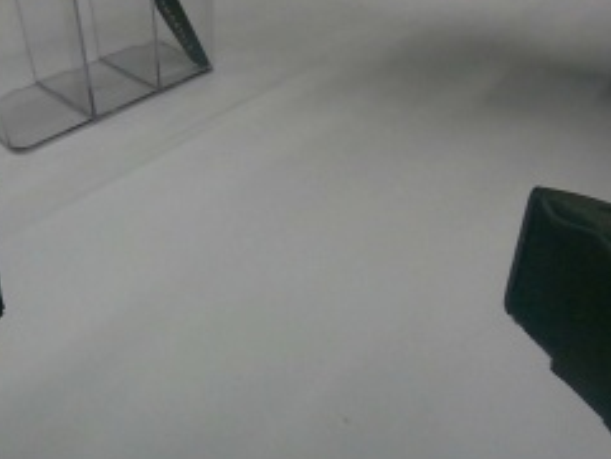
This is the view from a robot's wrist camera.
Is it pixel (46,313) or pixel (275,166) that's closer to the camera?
pixel (46,313)
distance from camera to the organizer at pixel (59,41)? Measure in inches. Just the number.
8.9
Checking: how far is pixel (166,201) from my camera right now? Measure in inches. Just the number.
8.9
